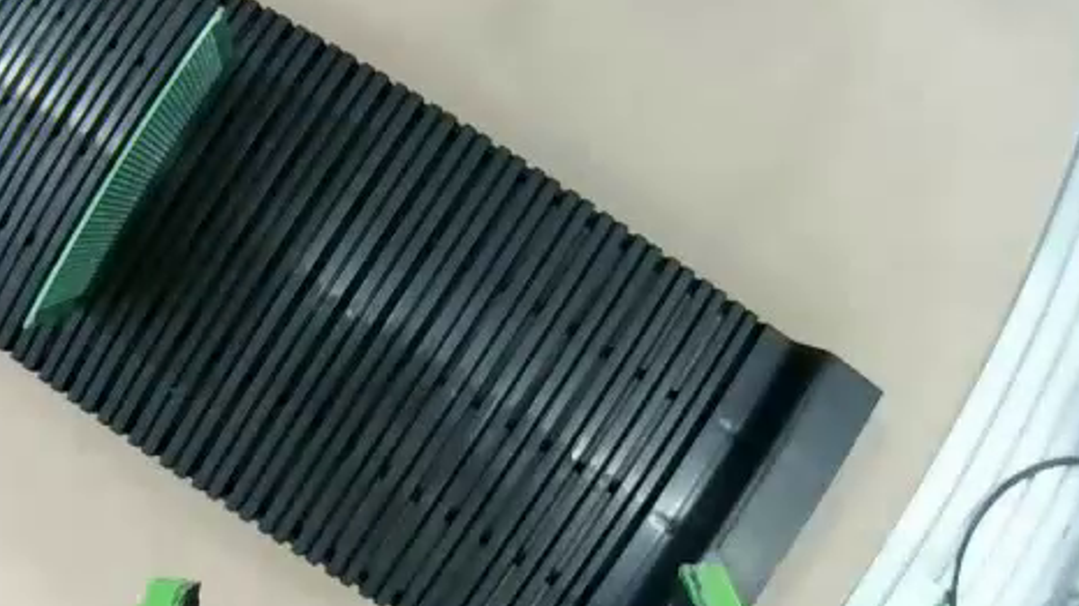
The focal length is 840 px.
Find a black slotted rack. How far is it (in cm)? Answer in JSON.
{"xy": [362, 322], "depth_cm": 31.3}
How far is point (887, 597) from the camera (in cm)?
49.1
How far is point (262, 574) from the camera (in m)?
0.333
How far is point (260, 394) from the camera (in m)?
0.315
